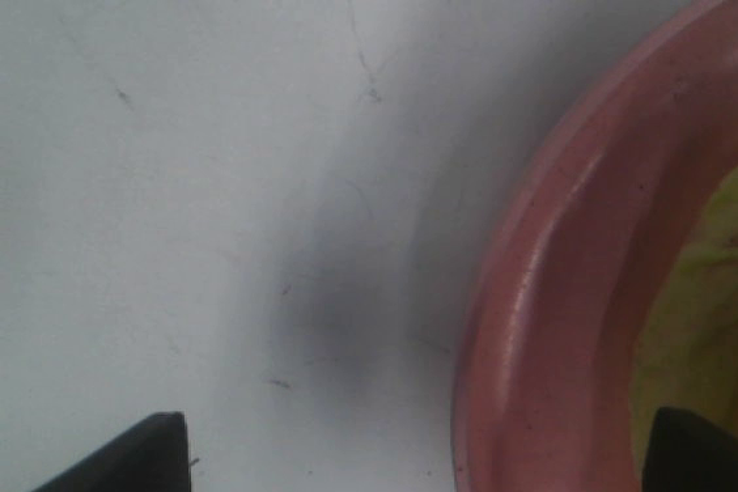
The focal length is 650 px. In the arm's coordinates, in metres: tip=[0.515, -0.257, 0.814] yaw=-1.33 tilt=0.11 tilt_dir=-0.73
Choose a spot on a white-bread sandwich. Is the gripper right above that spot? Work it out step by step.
White-bread sandwich: pixel (733, 275)
Where the gripper would land: (395, 345)
Error right in the picture ≈ 0.076 m
Error up in the picture ≈ 0.026 m
Picture right, in the arm's axes = (cos(yaw), sin(yaw)) = (cos(-1.33), sin(-1.33)) = (0.238, -0.971)
Picture up, in the arm's axes = (-sin(yaw), cos(yaw)) = (0.971, 0.238)
Move = error right × picture right + error up × picture up = 0.076 × (0.238, -0.971) + 0.026 × (0.971, 0.238) = (0.043, -0.068) m
Goal = tip + move = (0.515, -0.257) + (0.043, -0.068) = (0.558, -0.325) m
Length of the move = √(0.043² + (-0.068)²) = 0.080 m
Lined up (within 0.02 m)? 0.080 ≥ 0.02, so no
